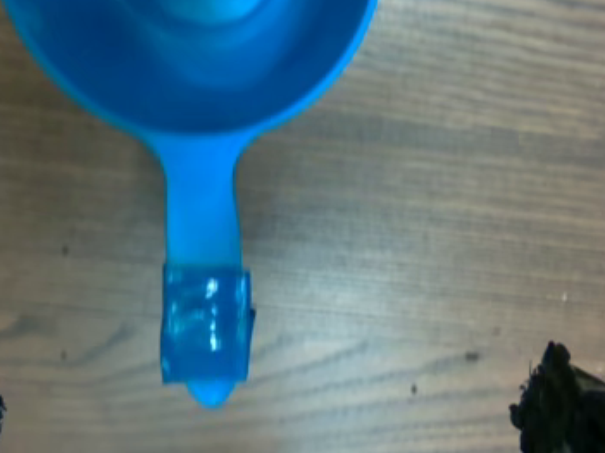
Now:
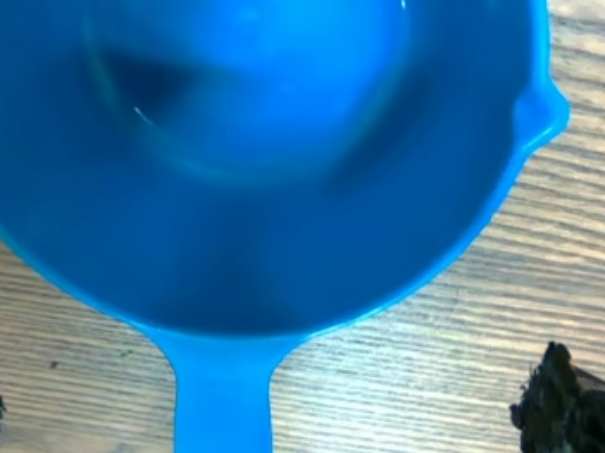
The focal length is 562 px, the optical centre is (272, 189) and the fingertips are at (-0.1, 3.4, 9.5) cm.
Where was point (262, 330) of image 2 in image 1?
[226, 131]
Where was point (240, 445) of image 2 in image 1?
[218, 237]
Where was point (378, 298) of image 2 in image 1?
[300, 95]
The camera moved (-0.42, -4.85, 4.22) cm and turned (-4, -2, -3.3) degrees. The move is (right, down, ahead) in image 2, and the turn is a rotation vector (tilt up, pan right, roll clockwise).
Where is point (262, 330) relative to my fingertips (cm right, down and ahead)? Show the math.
Match in image 1: (226, 131)
Lens distortion: small
With the camera's turn undone = (226, 131) rotated by (4, 2, 3.3) degrees = (250, 89)
Parallax in y = 89 - 330 = -241 px
Pixels from centre = 89 - 189 = -100 px
Depth = (focal length * move down - pixels from centre * move ahead) / parallax = (562 * (-4.85) - (-100) * 4.22) / (-241) = (-2725.7 - (-422)) / (-241) = -2303.7 / (-241) = 9.6 cm
Right of the camera = (x - centre x) * depth / focal length = (262 - 272) * 9.6 / 562 = -0.2 cm
Down from the camera = (y - centre y) * depth / focal length = (330 - 189) * 9.6 / 562 = 2.4 cm
Offset = (right, down, depth) - fingertips = (-0.2, 2.4, 9.6) - (-0.1, 3.4, 9.5) = (-0.1, -1.0, 0.1) cm
Between the fingers? yes
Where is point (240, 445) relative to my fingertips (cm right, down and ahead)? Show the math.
Match in image 1: (218, 237)
Lens distortion: small
With the camera's turn undone = (218, 237) rotated by (4, 2, 3.3) degrees = (236, 195)
Parallax in y = 195 - 445 = -250 px
Pixels from centre = 195 - 189 = 6 px
Depth = (focal length * move down - pixels from centre * move ahead) / parallax = (562 * (-4.85) - 6 * 4.22) / (-250) = (-2725.7 - 25.32) / (-250) = -2751.02 / (-250) = 11.0 cm
Right of the camera = (x - centre x) * depth / focal length = (240 - 272) * 11.0 / 562 = -0.6 cm
Down from the camera = (y - centre y) * depth / focal length = (445 - 189) * 11.0 / 562 = 5.0 cm
Offset = (right, down, depth) - fingertips = (-0.6, 5.0, 11.0) - (-0.1, 3.4, 9.5) = (-0.5, 1.6, 1.5) cm
Between the fingers? no
